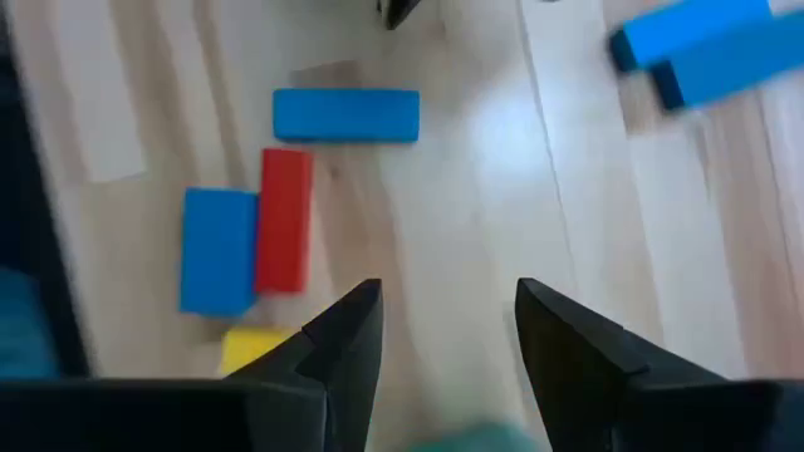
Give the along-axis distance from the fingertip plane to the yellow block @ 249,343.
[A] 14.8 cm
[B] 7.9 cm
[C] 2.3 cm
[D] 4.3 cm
[B] 7.9 cm
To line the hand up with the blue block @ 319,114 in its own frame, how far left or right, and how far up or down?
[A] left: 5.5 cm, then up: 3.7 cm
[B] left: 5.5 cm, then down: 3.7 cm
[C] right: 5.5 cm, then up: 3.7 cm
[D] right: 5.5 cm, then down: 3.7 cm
[A] left: 5.5 cm, then up: 3.7 cm
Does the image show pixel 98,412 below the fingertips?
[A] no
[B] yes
[B] yes
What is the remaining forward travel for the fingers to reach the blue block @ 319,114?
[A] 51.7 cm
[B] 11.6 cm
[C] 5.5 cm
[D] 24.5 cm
[B] 11.6 cm
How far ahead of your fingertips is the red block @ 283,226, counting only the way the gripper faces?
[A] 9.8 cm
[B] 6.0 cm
[A] 9.8 cm
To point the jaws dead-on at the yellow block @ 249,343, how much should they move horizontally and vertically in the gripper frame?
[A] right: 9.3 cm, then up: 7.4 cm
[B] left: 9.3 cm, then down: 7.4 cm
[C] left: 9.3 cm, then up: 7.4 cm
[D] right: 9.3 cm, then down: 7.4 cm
[B] left: 9.3 cm, then down: 7.4 cm
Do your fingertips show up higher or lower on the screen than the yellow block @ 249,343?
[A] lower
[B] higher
[B] higher
